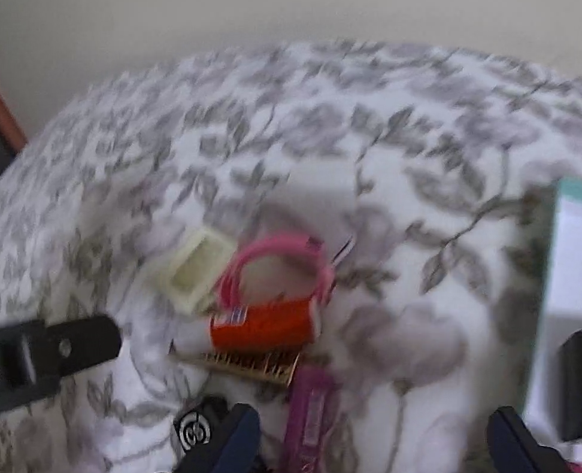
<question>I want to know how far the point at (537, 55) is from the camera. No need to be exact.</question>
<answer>It's about 317 mm away.</answer>
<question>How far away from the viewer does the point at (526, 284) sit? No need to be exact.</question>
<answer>Close to 174 mm.</answer>
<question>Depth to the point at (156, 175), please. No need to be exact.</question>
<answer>343 mm.</answer>
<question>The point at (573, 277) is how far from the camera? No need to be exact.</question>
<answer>164 mm from the camera.</answer>
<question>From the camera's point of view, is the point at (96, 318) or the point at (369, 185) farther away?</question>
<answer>The point at (369, 185) is deeper.</answer>
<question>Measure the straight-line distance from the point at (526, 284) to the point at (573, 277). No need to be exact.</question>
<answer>It comes to 31 mm.</answer>
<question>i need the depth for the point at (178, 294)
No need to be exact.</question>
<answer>The depth is 208 mm.</answer>
